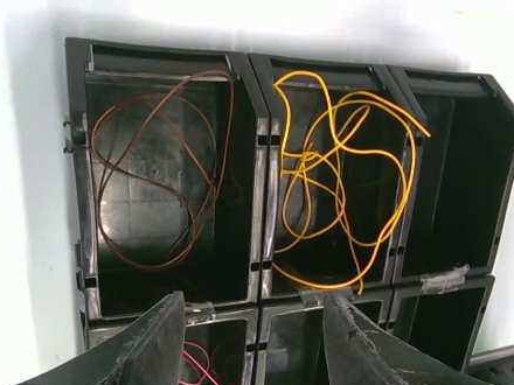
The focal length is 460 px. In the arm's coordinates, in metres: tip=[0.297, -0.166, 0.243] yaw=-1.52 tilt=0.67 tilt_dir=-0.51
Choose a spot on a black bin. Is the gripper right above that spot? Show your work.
Black bin: pixel (145, 216)
Spot straight below the gripper: (138, 182)
Error right in the image ≈ 0.004 m
Error up in the image ≈ -0.027 m
Image right, in the arm's axes = (cos(yaw), sin(yaw)) = (cos(-1.52), sin(-1.52)) = (0.051, -0.999)
Image up, in the arm's axes = (-sin(yaw), cos(yaw)) = (0.999, 0.051)
Move = error right × image right + error up × image up = 0.004 × (0.051, -0.999) + (-0.027) × (0.999, 0.051) = (-0.027, -0.005) m
New position = tip + move = (0.297, -0.166) + (-0.027, -0.005) = (0.270, -0.171) m
Distance to move = √((-0.027)² + (-0.005)²) = 0.027 m
Lined up (within 0.02 m)? 0.027 ≥ 0.02, so no
